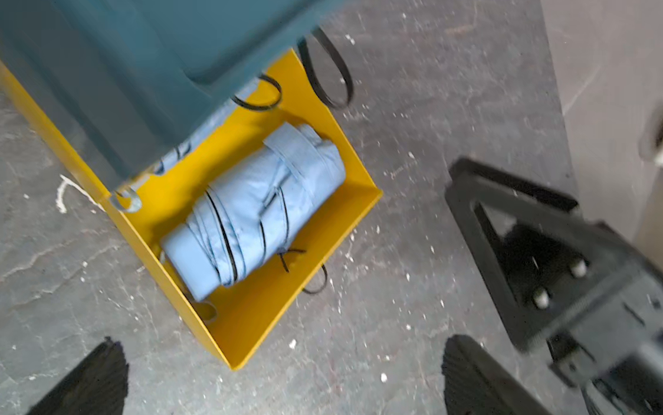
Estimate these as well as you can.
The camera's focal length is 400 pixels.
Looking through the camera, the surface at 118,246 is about 0.290 meters away.
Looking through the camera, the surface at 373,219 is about 0.444 meters away.
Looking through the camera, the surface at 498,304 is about 0.208 meters away.
